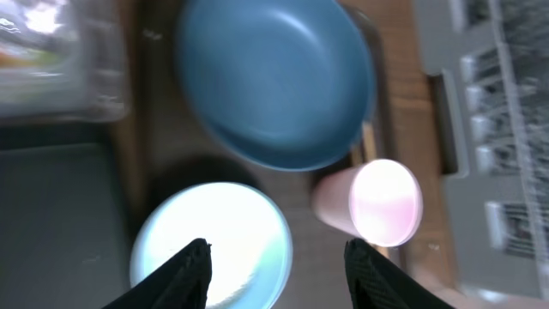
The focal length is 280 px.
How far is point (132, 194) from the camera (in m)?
0.244
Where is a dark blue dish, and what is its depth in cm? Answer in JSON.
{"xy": [275, 67], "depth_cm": 31.3}
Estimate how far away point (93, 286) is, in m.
0.225
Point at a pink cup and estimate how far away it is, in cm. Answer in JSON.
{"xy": [357, 189], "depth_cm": 24.0}
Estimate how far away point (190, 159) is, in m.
0.267
